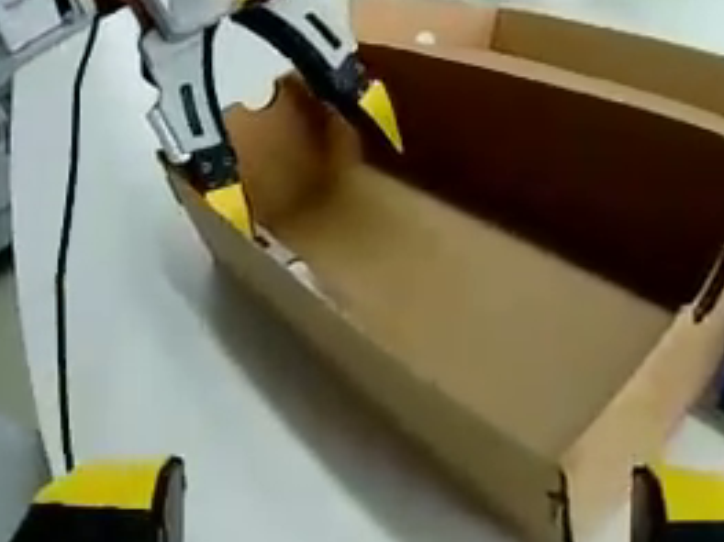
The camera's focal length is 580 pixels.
Prompt: Estimate how far from the lens the spot at pixel (304, 392) is. Measure in mm. No need to be exact.
Response: 280 mm

Prompt: Estimate how far from the lens the spot at pixel (634, 416) is. Measure in mm. No need to be exact.
Response: 150 mm

Prompt: Estimate how far from the lens the spot at pixel (158, 122) is. Measure in mm. No need to be exact.
Response: 270 mm

